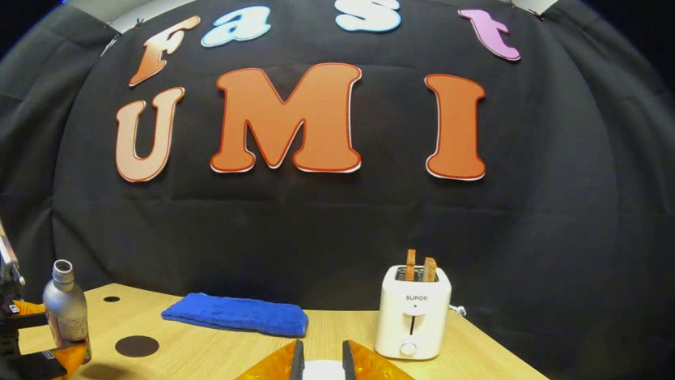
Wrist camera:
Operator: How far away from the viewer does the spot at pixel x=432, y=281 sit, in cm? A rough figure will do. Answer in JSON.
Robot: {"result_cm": 42}
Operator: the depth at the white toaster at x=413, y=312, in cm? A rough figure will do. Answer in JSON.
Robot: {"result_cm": 35}
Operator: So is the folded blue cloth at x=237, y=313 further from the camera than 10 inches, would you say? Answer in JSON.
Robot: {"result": true}
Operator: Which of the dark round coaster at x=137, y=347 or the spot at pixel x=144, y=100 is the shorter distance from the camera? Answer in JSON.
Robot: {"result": "dark round coaster at x=137, y=347"}
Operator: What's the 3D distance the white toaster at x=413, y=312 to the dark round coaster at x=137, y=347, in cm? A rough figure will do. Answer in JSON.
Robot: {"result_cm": 53}
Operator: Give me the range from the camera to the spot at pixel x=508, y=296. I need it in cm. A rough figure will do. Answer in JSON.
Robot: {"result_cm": 52}
